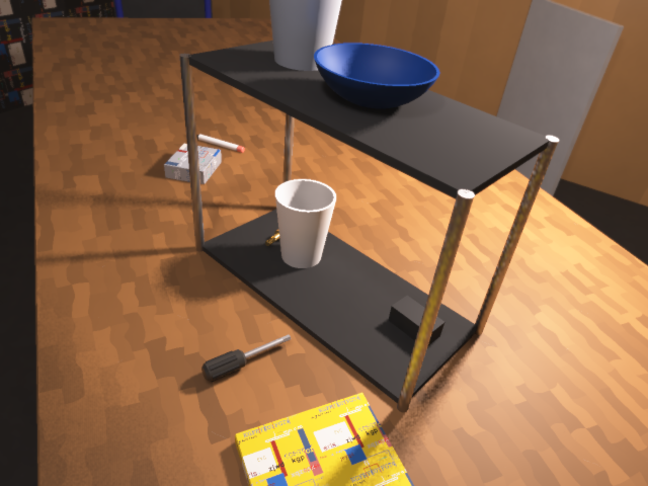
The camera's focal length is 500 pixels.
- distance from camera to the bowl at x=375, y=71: 53.2 cm
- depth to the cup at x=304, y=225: 62.8 cm
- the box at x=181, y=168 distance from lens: 83.3 cm
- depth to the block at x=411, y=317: 58.9 cm
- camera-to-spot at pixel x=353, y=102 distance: 47.7 cm
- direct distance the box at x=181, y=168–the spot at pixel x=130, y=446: 47.6 cm
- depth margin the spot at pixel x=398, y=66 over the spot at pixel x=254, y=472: 7.9 cm
